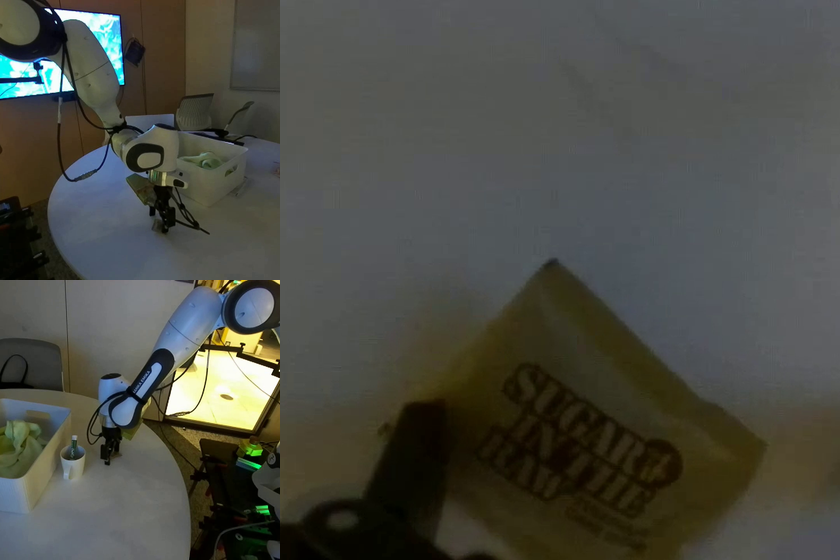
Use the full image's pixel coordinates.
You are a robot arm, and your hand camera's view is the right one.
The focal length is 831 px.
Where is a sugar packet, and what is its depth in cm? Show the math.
Position in the image: (590, 445)
Endpoints: (464, 354), (688, 550)
Size in the image = √((688 − 464)² + (550 − 354)²) = 298 px
Real size ≈ 5.5 cm
Distance = focal length × real size / size in the image = 831 × 5.5 / 298 = 15.3 cm
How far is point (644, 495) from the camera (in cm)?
15.1
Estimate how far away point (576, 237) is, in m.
0.152
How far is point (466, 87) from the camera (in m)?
0.146
